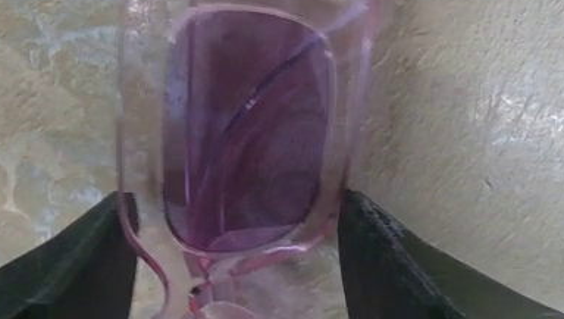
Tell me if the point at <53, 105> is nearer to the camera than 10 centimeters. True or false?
False
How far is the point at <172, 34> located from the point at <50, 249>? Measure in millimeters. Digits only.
46
